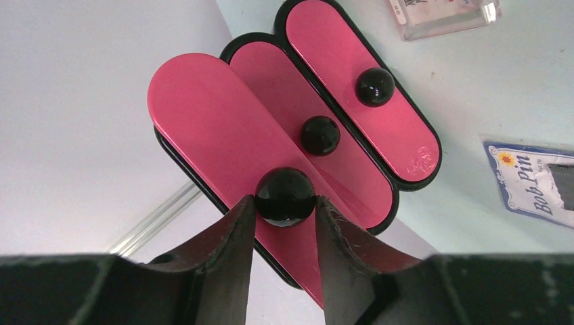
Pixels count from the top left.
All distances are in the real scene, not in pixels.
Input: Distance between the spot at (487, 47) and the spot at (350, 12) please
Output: 11 cm
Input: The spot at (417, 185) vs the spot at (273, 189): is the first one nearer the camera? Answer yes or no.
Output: no
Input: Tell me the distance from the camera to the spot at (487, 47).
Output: 17 cm
